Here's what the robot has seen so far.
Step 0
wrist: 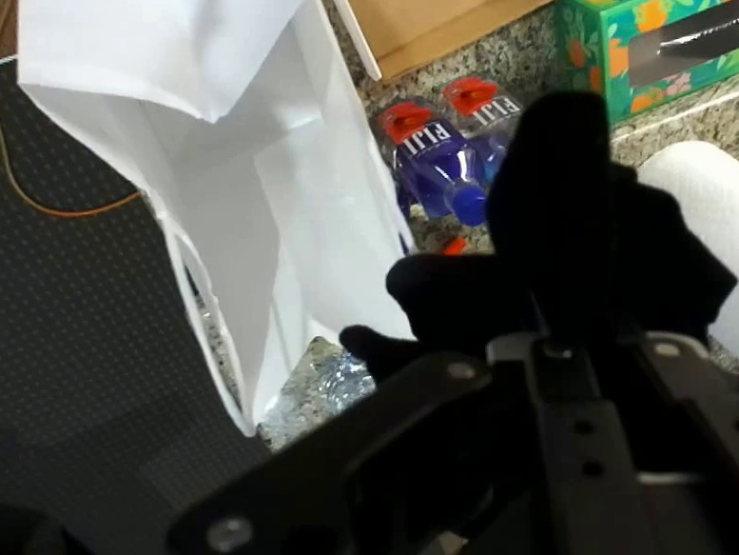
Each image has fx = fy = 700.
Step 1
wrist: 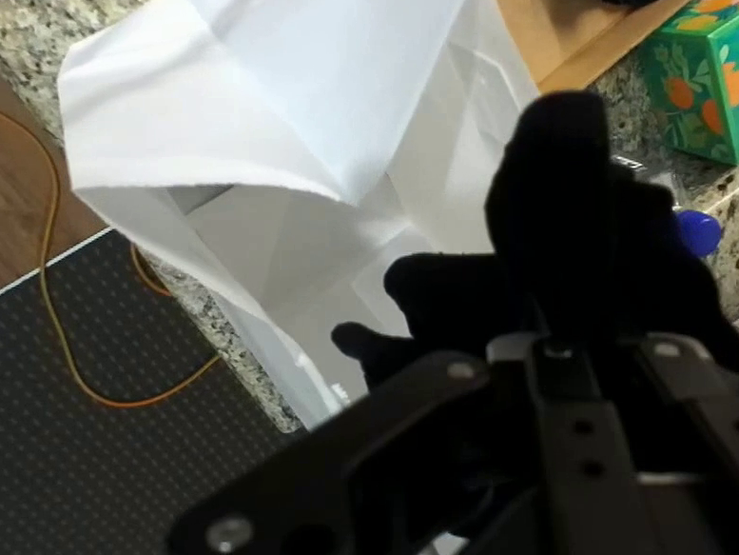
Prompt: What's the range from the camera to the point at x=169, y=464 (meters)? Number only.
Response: 1.497

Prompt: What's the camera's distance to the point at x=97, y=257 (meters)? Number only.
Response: 1.328

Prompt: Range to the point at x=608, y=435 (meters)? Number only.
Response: 0.095

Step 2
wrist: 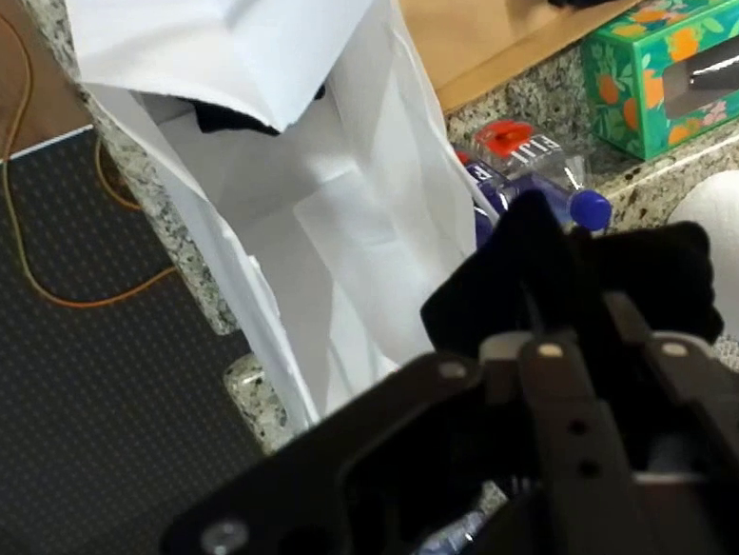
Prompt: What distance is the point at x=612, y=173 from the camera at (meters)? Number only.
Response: 0.659

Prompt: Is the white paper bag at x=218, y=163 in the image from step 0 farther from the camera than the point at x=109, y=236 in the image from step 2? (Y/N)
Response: N.

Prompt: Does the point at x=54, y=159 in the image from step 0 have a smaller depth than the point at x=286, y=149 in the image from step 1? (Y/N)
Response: N.

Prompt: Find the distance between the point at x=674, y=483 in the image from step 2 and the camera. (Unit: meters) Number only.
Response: 0.094

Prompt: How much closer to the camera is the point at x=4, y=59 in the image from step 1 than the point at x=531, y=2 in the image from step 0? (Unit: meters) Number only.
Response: 0.185

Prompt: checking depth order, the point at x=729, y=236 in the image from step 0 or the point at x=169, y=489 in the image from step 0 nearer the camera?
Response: point at x=729, y=236 in the image from step 0

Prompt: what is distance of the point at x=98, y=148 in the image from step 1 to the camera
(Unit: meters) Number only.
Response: 0.185

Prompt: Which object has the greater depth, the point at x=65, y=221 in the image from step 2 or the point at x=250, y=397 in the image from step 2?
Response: point at x=65, y=221 in the image from step 2

